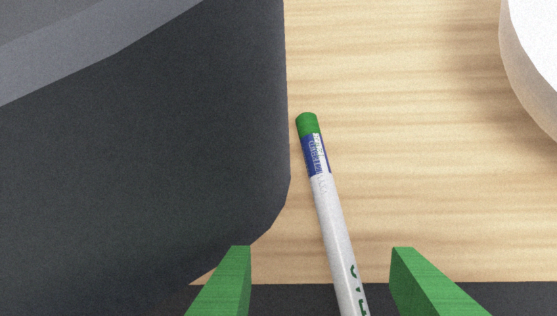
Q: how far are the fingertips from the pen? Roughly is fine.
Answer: 19 mm
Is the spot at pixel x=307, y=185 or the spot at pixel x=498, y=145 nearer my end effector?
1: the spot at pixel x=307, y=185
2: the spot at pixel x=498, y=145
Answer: 1
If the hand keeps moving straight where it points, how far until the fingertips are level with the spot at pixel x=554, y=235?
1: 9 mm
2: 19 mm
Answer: 2
